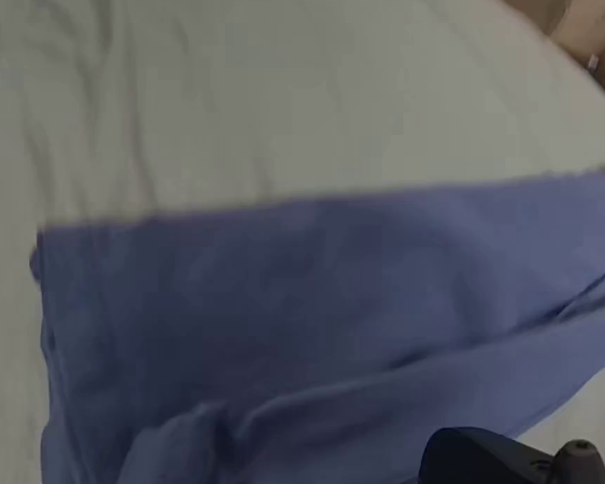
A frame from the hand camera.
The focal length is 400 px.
> the depth at the blue short-sleeved shirt at <330, 329>? (in centimetres)
About 18.2 cm from the camera.
> I want to know how far the pale green bed sheet at <39, 74> is from the camera. (in centimetres)
21.5 cm from the camera.
> Does the surface at <119, 98> sit beyond the 14 cm mark from the camera?
Yep.
